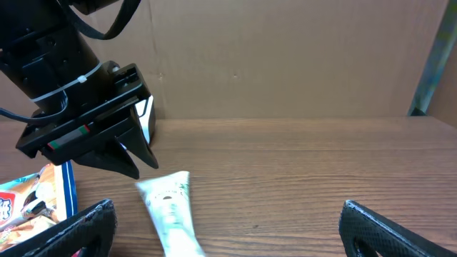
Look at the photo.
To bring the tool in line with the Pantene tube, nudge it left.
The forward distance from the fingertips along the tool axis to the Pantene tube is 8.0 in.
